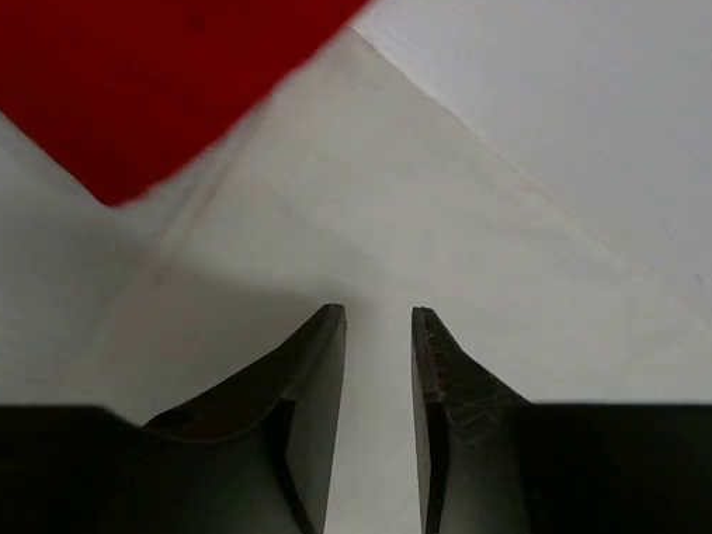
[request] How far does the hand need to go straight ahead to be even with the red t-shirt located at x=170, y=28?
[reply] 3.1 cm.
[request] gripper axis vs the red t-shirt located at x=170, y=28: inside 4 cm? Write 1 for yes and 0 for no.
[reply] 0
